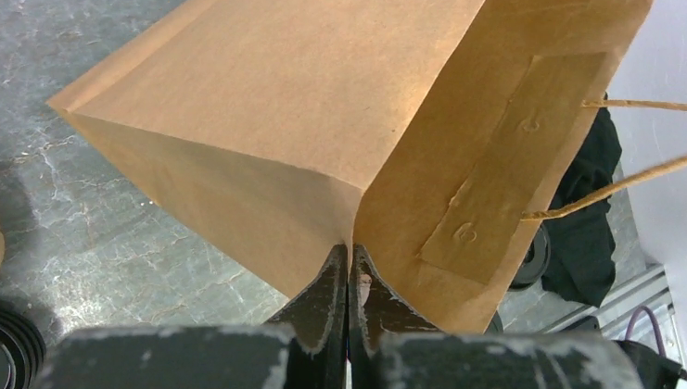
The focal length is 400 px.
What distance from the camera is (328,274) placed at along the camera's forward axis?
4.36 inches

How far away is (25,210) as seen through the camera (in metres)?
0.332

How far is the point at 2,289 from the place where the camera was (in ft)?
1.053

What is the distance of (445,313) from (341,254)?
0.105 meters

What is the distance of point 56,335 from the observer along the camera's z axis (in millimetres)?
331

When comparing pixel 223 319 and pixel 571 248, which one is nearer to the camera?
pixel 223 319

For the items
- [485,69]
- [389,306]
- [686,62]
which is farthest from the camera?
[686,62]

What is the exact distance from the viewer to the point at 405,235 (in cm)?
24.0

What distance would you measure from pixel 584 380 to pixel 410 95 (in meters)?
0.103

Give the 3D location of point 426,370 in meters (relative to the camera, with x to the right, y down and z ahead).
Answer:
(0.006, 0.014, 0.031)

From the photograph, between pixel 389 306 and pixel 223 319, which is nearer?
pixel 389 306

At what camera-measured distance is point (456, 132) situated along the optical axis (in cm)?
25.5

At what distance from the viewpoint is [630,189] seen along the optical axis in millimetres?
695

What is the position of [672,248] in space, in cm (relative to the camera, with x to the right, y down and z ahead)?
(55.9, 9.2, 65.7)

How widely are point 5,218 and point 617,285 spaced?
0.787 metres

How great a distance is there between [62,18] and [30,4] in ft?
0.079

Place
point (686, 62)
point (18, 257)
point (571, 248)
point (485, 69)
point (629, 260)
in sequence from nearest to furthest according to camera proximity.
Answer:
point (485, 69) → point (18, 257) → point (571, 248) → point (686, 62) → point (629, 260)

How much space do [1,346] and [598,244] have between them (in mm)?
616

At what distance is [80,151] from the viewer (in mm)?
352

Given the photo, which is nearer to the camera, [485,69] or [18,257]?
[485,69]

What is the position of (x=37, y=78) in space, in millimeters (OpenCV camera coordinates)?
(-259, -99, 346)

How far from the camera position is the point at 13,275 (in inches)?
12.78

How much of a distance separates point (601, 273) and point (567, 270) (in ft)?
0.190
